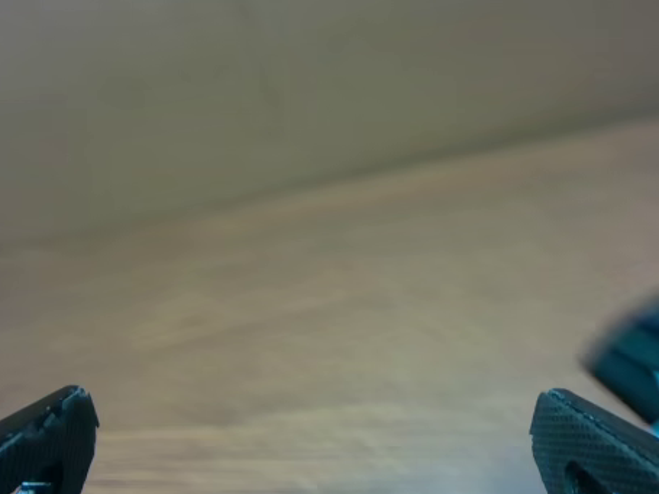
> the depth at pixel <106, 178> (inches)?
25.6 in
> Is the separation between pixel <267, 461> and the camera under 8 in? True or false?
false
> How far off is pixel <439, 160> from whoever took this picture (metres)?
0.626 m
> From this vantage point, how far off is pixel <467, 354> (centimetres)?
34.1 cm
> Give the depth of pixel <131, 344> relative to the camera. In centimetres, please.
44.8 cm
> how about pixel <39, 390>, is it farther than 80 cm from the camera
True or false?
false
